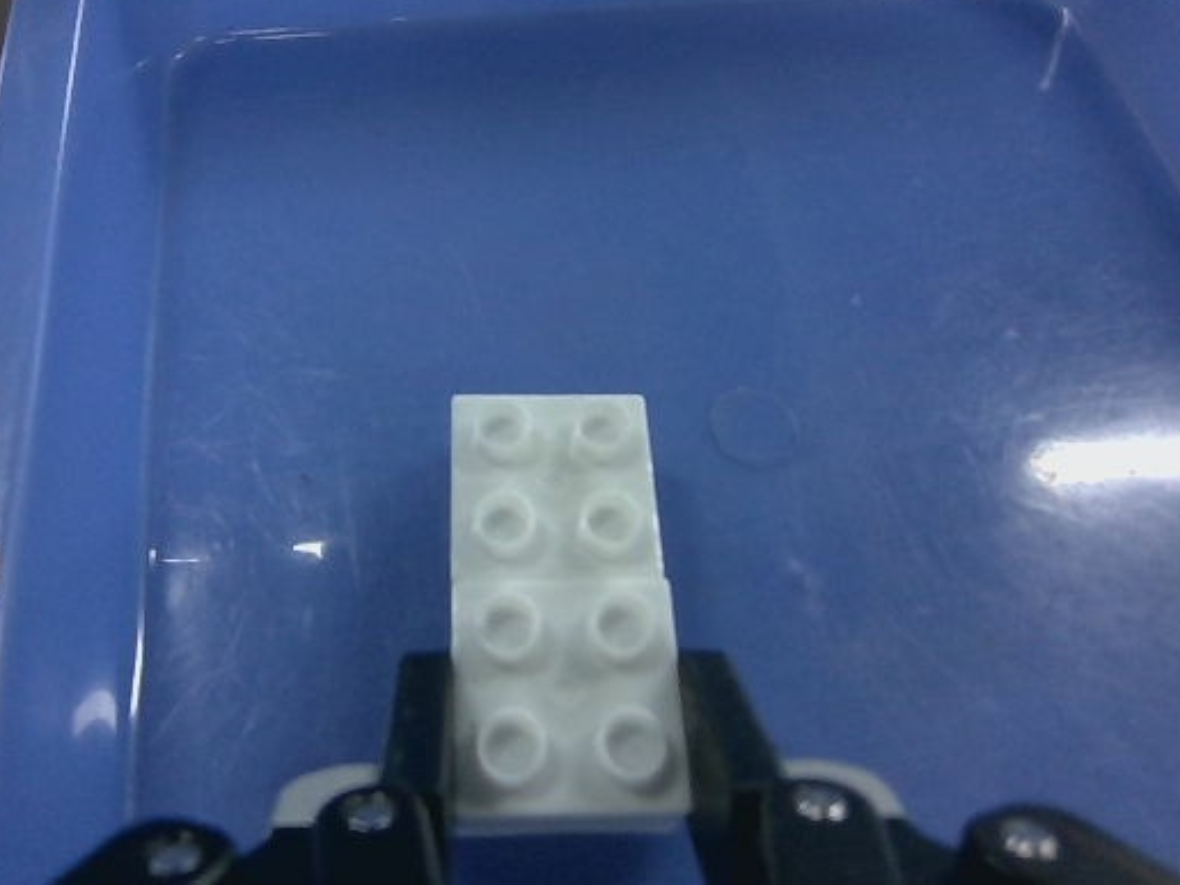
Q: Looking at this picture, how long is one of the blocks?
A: 65 millimetres.
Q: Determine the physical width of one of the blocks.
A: 32 millimetres.
